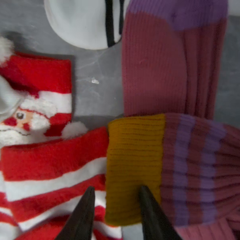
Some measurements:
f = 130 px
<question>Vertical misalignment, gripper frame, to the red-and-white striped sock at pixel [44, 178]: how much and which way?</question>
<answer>Up 1.2 cm.</answer>
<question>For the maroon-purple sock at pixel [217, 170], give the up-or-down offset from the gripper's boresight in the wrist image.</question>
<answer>Up 1.3 cm.</answer>
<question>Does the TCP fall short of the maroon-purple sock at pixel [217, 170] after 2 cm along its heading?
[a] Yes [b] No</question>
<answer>b</answer>
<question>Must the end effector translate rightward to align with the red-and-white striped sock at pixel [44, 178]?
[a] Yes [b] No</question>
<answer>b</answer>
